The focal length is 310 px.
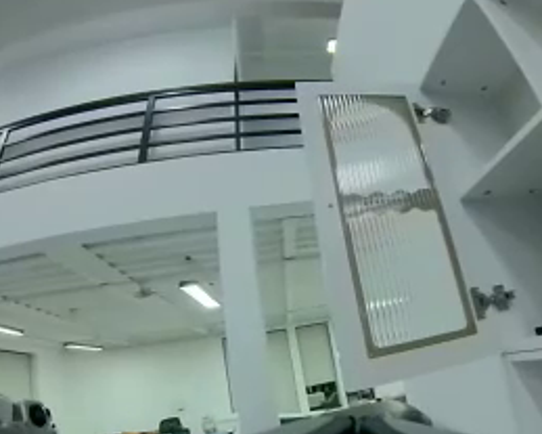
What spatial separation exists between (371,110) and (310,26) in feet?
10.377

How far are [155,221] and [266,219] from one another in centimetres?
74.9

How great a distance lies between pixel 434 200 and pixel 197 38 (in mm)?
3550

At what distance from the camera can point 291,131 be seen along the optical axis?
103.73 inches

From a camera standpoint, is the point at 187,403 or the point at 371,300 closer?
the point at 371,300

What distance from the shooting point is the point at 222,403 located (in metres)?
4.733

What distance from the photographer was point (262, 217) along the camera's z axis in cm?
225.8

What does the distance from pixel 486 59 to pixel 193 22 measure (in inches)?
136.96

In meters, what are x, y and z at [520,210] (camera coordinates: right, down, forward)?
(0.527, -0.031, 0.546)

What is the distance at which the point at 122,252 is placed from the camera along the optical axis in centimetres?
301.3

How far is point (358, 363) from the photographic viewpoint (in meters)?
0.448

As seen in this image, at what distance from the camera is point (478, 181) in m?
0.499

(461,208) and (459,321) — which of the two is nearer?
(459,321)

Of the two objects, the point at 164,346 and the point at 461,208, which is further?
the point at 164,346

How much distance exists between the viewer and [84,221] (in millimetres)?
2194

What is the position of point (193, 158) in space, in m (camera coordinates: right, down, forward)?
(-0.543, -0.409, 2.297)

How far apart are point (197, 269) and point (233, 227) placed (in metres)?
1.595

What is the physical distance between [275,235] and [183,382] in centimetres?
361.4

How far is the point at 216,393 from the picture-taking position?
4792 mm

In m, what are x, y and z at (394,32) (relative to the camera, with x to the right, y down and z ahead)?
(0.501, -0.844, 1.272)

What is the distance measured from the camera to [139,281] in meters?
3.596

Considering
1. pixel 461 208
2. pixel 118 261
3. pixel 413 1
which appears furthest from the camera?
pixel 118 261

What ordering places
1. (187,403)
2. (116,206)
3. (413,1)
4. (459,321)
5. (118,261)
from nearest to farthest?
(459,321), (413,1), (116,206), (118,261), (187,403)
